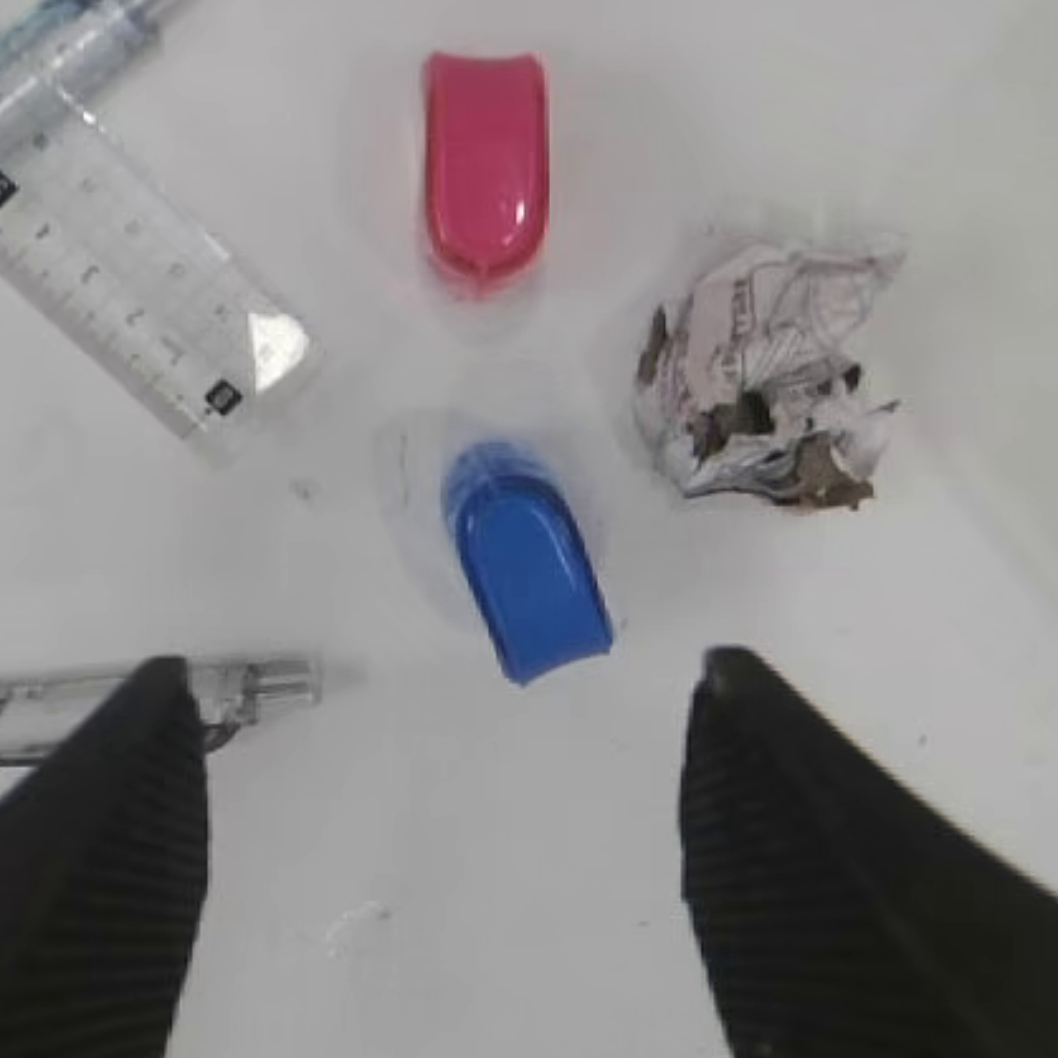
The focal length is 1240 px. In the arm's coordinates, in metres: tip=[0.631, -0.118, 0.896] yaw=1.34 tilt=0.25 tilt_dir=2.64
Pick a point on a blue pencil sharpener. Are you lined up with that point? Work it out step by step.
Blue pencil sharpener: at (525, 563)
Going straight down, the gripper lands at: (391, 463)
Error right in the image: about 0.018 m
Error up in the image: about -0.008 m
Image right, in the arm's axes = (cos(yaw), sin(yaw)) = (cos(1.34), sin(1.34)) = (0.229, 0.973)
Image up, in the arm's axes = (-sin(yaw), cos(yaw)) = (-0.973, 0.229)
Move = error right * image right + error up * image up = 0.018 * (0.229, 0.973) + (-0.008) * (-0.973, 0.229) = (0.012, 0.016) m
Goal = tip + move = (0.631, -0.118) + (0.012, 0.016) = (0.643, -0.102) m
Length of the move = sqrt(0.012^2 + 0.016^2) = 0.02000 m
Lined up (within 0.02 m)? 0.02000 >= 0.02, so no
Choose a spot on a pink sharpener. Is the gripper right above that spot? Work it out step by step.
Pink sharpener: at (482, 163)
Going straight down, the gripper lands at: (391, 463)
Error right in the image: about 0.013 m
Error up in the image: about 0.051 m
Image right, in the arm's axes = (cos(yaw), sin(yaw)) = (cos(1.34), sin(1.34)) = (0.229, 0.973)
Image up, in the arm's axes = (-sin(yaw), cos(yaw)) = (-0.973, 0.229)
Move = error right * image right + error up * image up = 0.013 * (0.229, 0.973) + 0.051 * (-0.973, 0.229) = (-0.047, 0.024) m
Goal = tip + move = (0.631, -0.118) + (-0.047, 0.024) = (0.584, -0.094) m
Length of the move = sqrt((-0.047)^2 + 0.024^2) = 0.053 m
Lined up (within 0.02 m)? 0.053 >= 0.02, so no
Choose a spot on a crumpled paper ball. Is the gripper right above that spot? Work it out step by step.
Crumpled paper ball: at (765, 368)
Going straight down, the gripper lands at: (391, 463)
Error right in the image: about 0.057 m
Error up in the image: about 0.021 m
Image right, in the arm's axes = (cos(yaw), sin(yaw)) = (cos(1.34), sin(1.34)) = (0.229, 0.973)
Image up, in the arm's axes = (-sin(yaw), cos(yaw)) = (-0.973, 0.229)
Move = error right * image right + error up * image up = 0.057 * (0.229, 0.973) + 0.021 * (-0.973, 0.229) = (-0.007, 0.060) m
Goal = tip + move = (0.631, -0.118) + (-0.007, 0.060) = (0.624, -0.058) m
Length of the move = sqrt((-0.007)^2 + 0.060^2) = 0.060 m
Lined up (within 0.02 m)? 0.060 >= 0.02, so no
